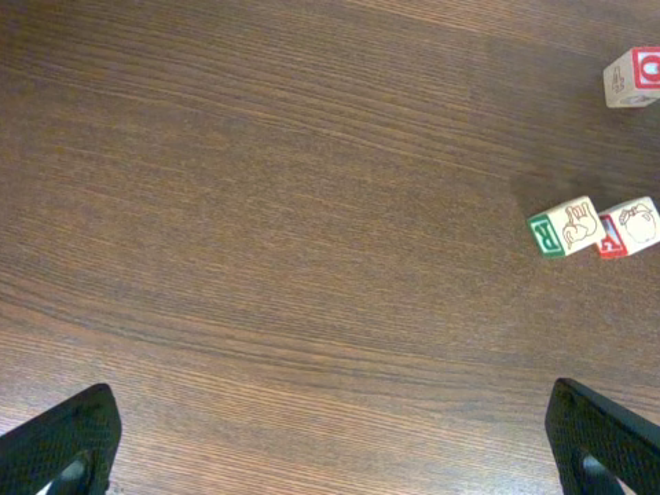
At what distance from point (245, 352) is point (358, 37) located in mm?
239

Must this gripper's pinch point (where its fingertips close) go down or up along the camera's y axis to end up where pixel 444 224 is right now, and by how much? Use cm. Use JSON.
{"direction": "up", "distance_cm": 5.0}

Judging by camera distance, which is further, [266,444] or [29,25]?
[29,25]

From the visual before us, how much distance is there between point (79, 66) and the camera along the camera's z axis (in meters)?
0.319

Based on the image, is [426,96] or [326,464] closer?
[326,464]

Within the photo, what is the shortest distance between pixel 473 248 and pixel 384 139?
10.0cm

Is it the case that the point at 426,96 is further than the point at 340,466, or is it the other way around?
the point at 426,96

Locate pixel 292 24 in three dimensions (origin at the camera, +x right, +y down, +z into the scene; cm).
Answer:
(-2.7, -16.3, 32.6)

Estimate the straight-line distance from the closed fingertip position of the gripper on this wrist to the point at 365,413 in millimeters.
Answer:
219

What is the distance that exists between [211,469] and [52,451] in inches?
9.76

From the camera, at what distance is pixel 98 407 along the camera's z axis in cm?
8.8

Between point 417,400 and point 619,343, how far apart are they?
14.9 centimetres

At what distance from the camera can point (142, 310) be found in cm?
30.3

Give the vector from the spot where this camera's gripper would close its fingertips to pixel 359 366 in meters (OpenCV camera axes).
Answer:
(0.020, 0.047, 0.207)

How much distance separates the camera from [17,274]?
0.994 feet

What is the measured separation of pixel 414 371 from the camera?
30.2cm

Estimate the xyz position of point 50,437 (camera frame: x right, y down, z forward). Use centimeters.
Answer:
(-4.6, 3.1, 7.4)

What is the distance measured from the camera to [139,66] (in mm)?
320

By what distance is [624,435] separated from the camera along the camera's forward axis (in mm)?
70

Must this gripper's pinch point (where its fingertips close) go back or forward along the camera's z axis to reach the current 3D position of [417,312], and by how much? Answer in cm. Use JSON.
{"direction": "forward", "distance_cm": 21.1}

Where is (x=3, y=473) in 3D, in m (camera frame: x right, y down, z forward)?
(-0.047, 0.032, 0.064)

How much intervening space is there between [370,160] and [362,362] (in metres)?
0.141

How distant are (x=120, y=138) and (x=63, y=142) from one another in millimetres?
39

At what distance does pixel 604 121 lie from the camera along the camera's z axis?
1.061 ft

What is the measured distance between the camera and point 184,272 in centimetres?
30.6
